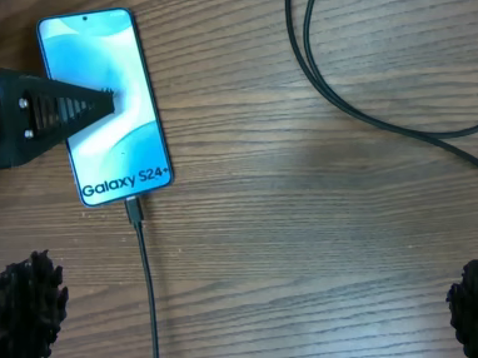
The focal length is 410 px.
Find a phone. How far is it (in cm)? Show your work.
Location: (89, 43)
Edges: (82, 13), (128, 195)
Apparent size = √((128 - 82)² + (195 - 13)²) = 188 px
Actual size ≈ 16.2 cm
Depth = focal length × actual size / apparent size = 410 × 16.2 / 188 = 35.3 cm
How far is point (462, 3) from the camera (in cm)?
30.5
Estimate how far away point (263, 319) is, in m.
0.35
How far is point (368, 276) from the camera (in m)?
0.33
